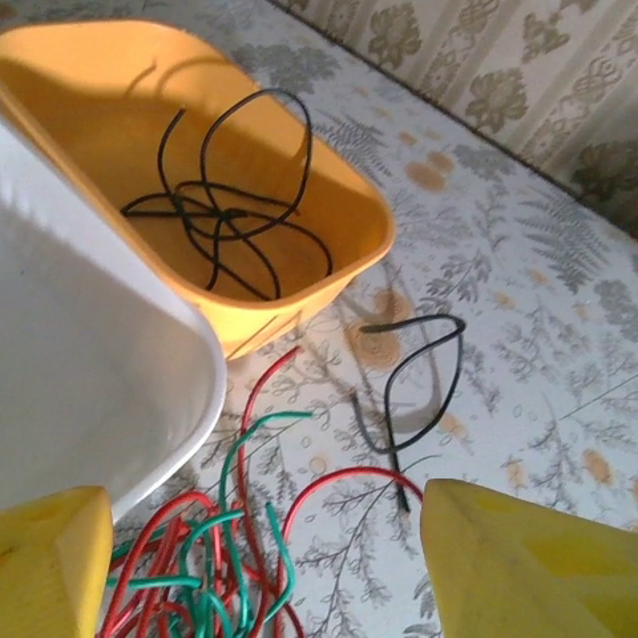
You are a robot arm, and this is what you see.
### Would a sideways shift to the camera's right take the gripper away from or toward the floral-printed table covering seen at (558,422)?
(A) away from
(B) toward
B

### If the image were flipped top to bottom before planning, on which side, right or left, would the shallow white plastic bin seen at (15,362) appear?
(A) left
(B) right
A

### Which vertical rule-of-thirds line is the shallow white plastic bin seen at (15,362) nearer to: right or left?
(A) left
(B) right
A

